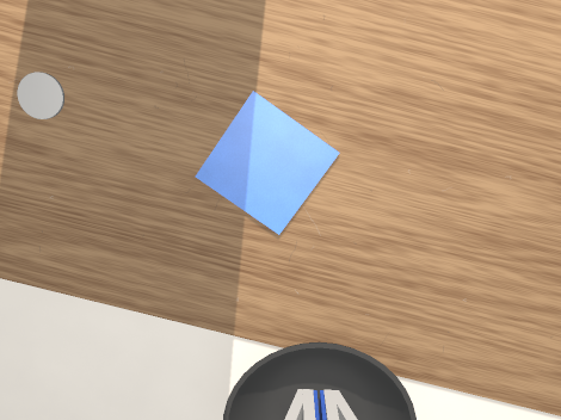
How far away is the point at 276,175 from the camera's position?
0.809 feet

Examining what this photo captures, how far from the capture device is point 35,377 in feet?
0.958

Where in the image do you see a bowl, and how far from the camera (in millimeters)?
[318,370], 273 millimeters

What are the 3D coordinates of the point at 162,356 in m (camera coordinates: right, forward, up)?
(-0.073, 0.284, -0.090)

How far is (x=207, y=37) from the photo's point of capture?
9.17 inches

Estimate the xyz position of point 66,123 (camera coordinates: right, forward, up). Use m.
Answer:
(-0.119, 0.248, 0.048)

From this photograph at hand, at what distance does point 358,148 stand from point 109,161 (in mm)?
140

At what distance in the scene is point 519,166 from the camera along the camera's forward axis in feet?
0.790

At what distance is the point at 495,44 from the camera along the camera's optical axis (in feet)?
0.741

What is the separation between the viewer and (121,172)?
25.4 cm

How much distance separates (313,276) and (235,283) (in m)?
0.046

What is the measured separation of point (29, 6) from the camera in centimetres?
23.4

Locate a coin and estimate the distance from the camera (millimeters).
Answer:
[41,96], 243 millimeters

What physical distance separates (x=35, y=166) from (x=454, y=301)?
25.4cm

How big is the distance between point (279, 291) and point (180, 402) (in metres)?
0.100

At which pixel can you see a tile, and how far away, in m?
(266, 162), 0.245 m

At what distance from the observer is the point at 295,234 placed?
0.844 feet
